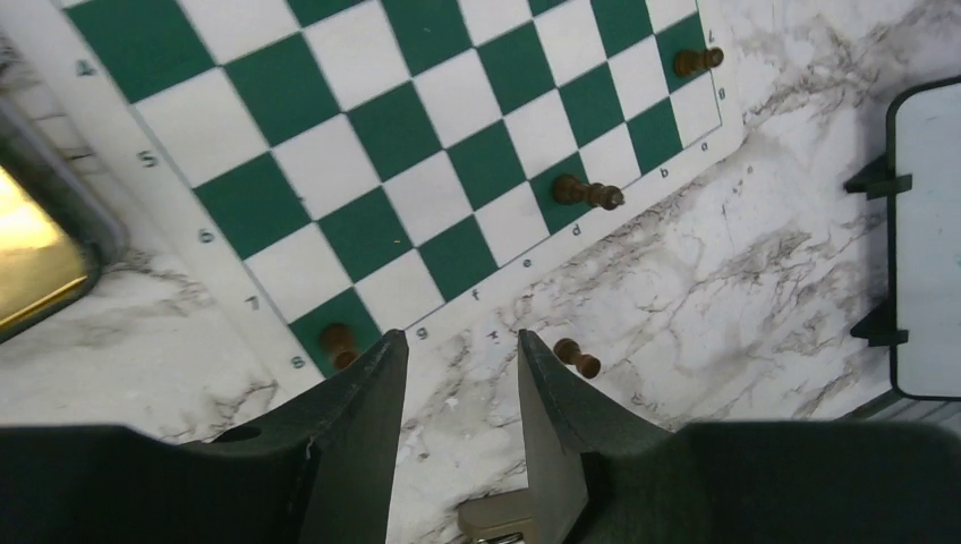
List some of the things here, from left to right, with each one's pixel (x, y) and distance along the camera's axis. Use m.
gold tray with gray rim: [57, 238], 0.153 m
brown wooden chess piece: [338, 341], 0.237 m
green and white chessboard: [372, 167], 0.238 m
brown wooden chess piece: [568, 189], 0.274 m
brown wooden chess piece: [688, 62], 0.292 m

